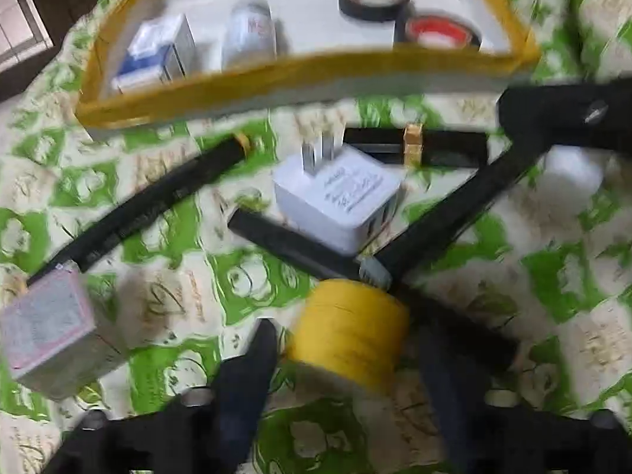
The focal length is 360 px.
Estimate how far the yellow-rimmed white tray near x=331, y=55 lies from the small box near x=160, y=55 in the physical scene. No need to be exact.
It's about 106 mm.
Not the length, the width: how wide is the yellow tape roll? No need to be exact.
Maybe 37 mm.
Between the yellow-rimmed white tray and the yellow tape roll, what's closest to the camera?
The yellow tape roll is nearer the lens.
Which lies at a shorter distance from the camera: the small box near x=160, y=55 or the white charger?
I'd say the white charger.
